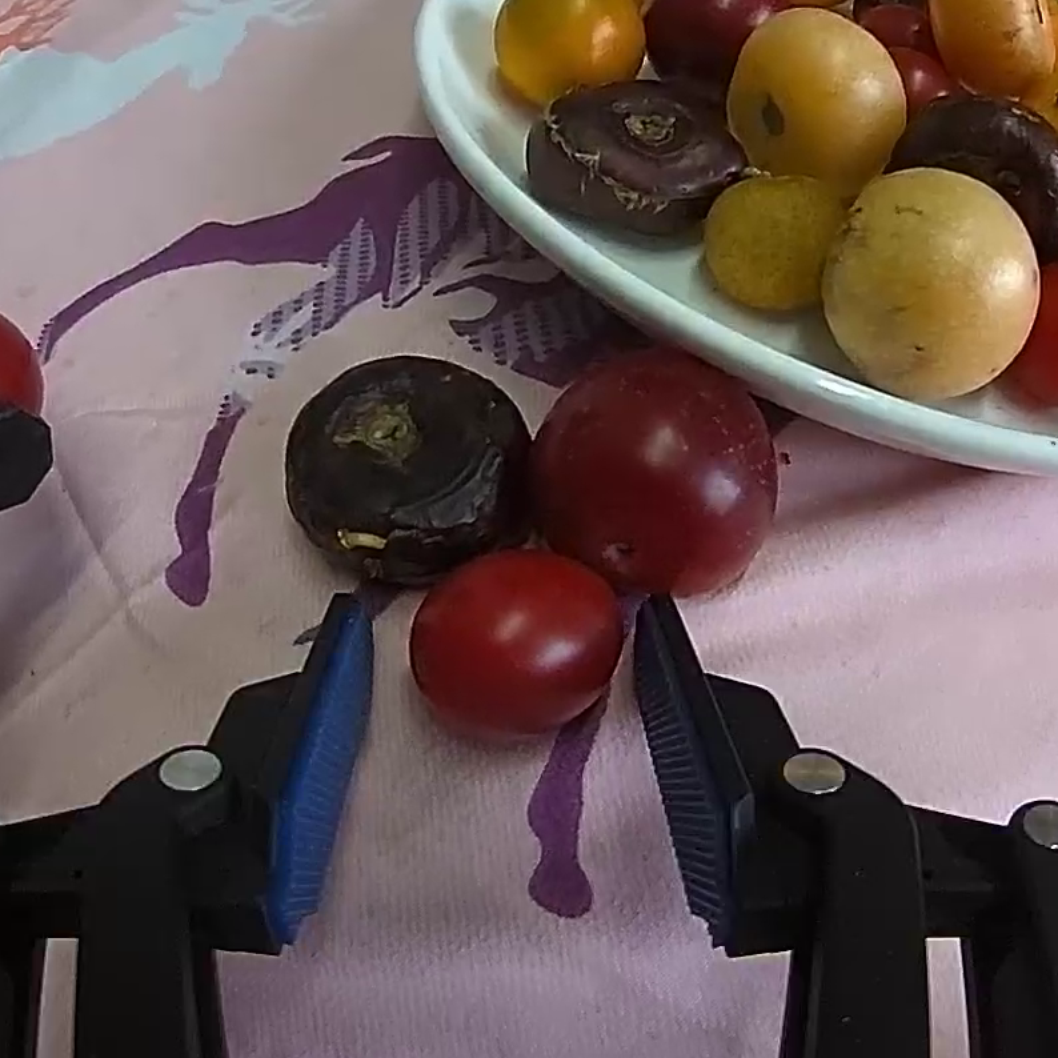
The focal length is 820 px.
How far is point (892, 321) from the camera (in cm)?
12.3
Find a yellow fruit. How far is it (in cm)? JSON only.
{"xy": [770, 232], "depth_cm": 14.5}
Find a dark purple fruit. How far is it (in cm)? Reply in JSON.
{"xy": [408, 460], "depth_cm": 13.0}
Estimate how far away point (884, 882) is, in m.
0.060
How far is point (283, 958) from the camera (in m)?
0.100
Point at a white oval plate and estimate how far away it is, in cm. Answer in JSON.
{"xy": [912, 424], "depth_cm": 10.9}
